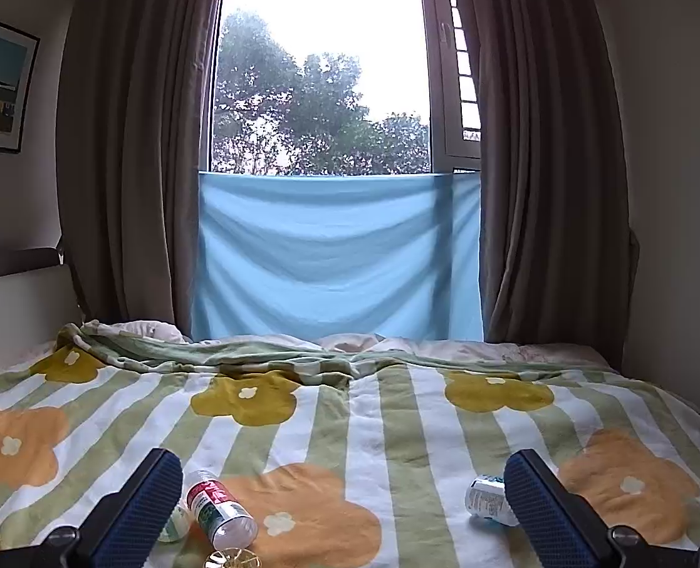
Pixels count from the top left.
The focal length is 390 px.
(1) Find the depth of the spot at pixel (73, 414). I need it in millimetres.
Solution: About 615 millimetres.
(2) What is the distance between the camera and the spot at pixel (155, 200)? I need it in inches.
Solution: About 44.7 inches.
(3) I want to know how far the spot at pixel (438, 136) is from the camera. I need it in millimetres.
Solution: About 1345 millimetres.
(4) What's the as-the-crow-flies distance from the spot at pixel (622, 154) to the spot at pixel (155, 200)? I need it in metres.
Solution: About 1.599 metres.
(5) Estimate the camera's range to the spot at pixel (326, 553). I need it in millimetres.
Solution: About 379 millimetres.
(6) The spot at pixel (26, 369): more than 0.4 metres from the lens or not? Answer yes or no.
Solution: Yes.
